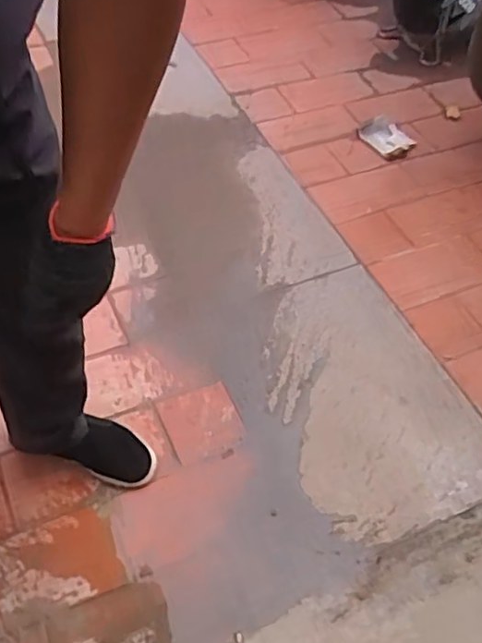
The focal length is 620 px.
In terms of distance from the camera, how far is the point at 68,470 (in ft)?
3.710

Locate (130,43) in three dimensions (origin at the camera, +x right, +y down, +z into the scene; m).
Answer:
(-0.082, -0.206, 0.457)

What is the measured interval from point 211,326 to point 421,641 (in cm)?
71.1

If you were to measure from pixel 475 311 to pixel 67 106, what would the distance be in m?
1.198

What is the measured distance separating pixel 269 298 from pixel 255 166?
47.3cm

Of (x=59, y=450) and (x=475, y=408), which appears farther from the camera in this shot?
(x=475, y=408)

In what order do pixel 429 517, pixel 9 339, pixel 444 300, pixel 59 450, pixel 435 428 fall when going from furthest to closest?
1. pixel 444 300
2. pixel 435 428
3. pixel 429 517
4. pixel 59 450
5. pixel 9 339

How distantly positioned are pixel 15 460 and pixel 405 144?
137.6cm

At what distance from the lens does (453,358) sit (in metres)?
1.360

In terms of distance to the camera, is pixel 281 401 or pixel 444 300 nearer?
pixel 281 401

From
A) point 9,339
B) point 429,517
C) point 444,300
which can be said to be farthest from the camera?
point 444,300

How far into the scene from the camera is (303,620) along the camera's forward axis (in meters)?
1.016

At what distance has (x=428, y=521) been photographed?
3.739 ft

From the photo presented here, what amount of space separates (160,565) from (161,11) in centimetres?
88.2

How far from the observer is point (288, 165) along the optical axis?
1.727 meters

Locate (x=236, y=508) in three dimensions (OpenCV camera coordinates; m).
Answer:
(-0.008, 0.337, 1.114)

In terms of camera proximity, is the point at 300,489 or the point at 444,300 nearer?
the point at 300,489

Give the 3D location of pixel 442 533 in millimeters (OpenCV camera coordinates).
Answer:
(360, 379, 1126)

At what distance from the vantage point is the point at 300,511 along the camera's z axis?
1128 mm

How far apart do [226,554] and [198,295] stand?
58.6 centimetres

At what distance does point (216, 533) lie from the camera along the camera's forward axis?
108.3cm

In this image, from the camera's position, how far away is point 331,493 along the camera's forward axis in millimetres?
1152

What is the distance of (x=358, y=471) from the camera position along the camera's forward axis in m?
1.187
